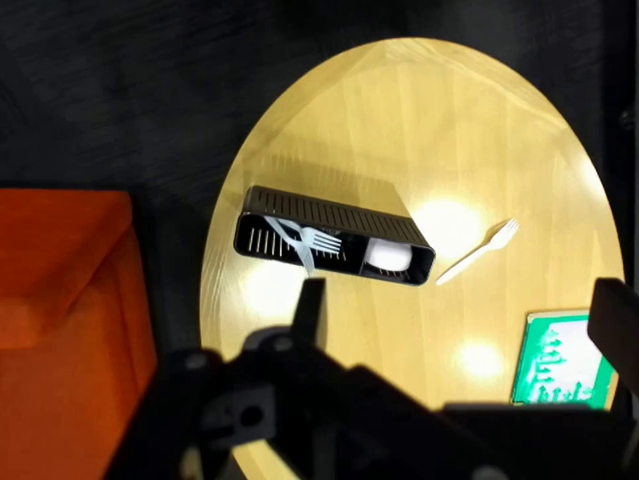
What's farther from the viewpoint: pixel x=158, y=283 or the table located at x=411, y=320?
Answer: pixel x=158, y=283
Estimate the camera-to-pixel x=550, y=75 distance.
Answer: 114.9 centimeters
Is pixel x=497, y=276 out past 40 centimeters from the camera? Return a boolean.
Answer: true
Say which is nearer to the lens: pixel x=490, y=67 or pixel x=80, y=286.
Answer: pixel x=490, y=67
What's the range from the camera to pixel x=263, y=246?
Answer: 66.4 centimeters
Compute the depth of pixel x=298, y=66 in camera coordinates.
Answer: 114.9 centimeters
